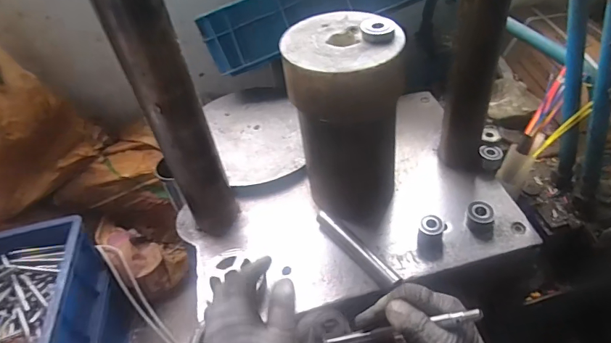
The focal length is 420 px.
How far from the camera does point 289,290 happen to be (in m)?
0.410

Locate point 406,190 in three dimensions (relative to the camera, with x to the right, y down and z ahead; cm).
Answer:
(16.1, 2.9, 65.0)

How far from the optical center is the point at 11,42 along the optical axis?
1.003m

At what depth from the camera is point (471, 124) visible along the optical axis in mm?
597

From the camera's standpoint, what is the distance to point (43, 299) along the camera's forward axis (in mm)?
884

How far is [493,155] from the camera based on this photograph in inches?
25.32

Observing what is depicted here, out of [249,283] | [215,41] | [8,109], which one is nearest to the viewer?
[249,283]

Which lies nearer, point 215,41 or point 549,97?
point 549,97

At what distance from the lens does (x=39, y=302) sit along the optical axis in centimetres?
88.9

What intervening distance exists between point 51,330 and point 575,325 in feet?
3.110

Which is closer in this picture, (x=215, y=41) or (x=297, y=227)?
(x=297, y=227)

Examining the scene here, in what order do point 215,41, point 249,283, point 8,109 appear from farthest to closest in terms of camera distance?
point 8,109 > point 215,41 > point 249,283

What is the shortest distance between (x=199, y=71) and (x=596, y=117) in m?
0.941

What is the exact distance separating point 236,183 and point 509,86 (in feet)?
2.155

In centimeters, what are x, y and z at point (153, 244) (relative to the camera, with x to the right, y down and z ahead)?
(-36.5, 17.5, 107.8)

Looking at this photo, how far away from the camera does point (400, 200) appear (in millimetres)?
640

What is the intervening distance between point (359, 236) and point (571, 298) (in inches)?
20.71

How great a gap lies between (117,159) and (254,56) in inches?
18.63

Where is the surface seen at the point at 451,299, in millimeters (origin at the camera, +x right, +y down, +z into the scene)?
(145, 126, 410)

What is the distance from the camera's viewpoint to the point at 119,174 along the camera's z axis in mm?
1024

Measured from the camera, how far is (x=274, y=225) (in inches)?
25.17

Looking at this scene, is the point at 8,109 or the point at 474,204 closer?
the point at 474,204

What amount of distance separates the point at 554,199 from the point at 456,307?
1.372ft
